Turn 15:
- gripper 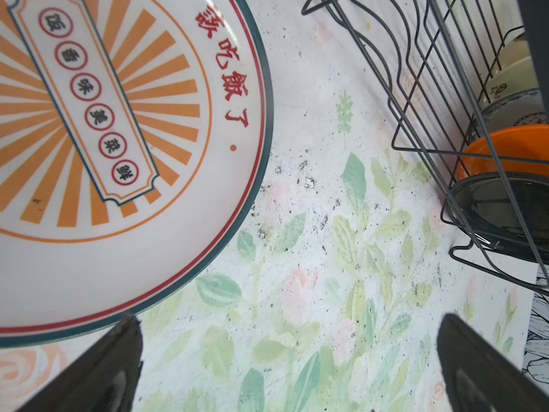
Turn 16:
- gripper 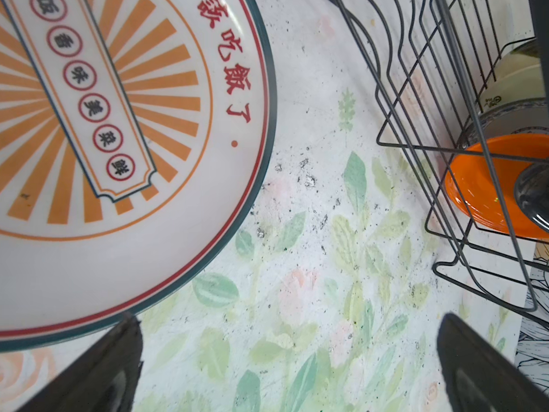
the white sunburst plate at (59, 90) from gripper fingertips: 0.122 metres
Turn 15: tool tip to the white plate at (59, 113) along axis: 0.061 metres
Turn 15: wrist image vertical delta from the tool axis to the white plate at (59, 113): 0.048 metres up
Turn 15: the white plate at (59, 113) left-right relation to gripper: Left
